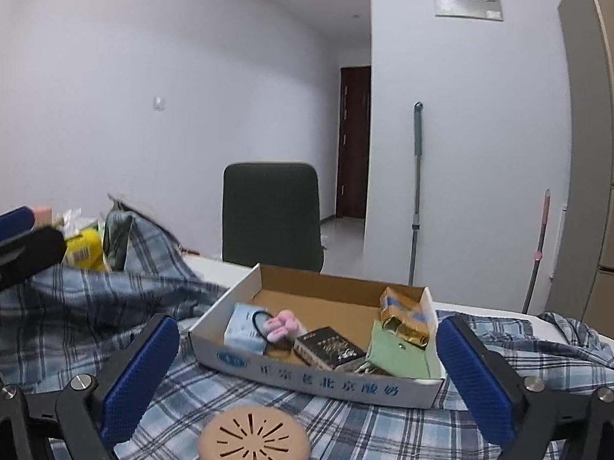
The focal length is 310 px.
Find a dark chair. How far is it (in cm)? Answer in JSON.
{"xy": [271, 214], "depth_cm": 112.5}
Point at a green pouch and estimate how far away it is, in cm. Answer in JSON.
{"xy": [399, 354], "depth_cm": 26.5}
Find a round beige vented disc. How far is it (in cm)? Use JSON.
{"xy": [255, 449], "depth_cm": 17.5}
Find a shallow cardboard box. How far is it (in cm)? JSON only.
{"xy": [322, 374], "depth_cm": 24.0}
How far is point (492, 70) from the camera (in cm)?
103.0
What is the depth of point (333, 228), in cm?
389.7
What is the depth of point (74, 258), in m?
0.301
